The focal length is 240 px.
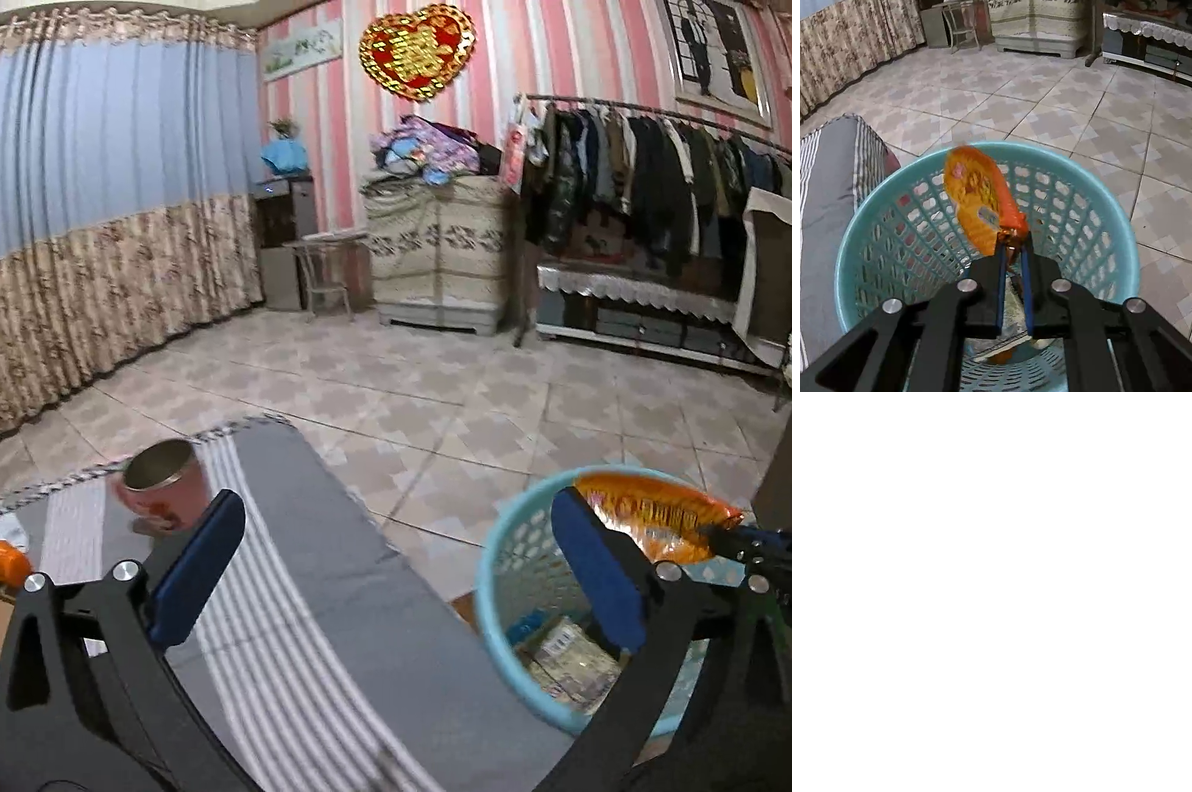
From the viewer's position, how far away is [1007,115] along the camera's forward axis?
118.7cm

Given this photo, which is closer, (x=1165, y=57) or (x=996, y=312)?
(x=996, y=312)

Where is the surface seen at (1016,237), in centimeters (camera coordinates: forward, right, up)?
(11.1, 0.9, -1.9)

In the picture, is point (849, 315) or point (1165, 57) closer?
point (849, 315)

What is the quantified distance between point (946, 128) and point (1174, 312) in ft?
4.041

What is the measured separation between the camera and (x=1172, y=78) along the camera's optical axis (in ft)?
4.134

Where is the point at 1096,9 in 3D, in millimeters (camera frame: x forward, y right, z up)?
(1354, 763, 1444)

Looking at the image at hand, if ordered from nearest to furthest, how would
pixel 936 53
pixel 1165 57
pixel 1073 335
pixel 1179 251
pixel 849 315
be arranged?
pixel 1073 335
pixel 849 315
pixel 1179 251
pixel 1165 57
pixel 936 53

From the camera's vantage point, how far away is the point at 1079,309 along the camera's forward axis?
0.217ft

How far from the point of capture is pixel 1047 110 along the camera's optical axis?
1160mm

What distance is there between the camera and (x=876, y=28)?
76.72 inches

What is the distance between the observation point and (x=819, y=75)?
5.660ft

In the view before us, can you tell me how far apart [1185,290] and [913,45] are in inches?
126.66

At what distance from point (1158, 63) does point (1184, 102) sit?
406 millimetres

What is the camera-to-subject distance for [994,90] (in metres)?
1.380

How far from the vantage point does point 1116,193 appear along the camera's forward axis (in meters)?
0.783

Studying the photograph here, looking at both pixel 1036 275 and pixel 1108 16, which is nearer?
pixel 1036 275

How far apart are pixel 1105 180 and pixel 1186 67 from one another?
4.224 feet

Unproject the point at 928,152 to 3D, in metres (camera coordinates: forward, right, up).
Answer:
(1.091, -0.319, 0.201)

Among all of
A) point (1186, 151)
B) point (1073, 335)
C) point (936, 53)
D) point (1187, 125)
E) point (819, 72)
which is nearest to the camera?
point (1073, 335)

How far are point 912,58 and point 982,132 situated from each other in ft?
6.137

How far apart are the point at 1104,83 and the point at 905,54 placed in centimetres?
233.7

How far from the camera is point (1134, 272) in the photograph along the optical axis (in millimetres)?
141
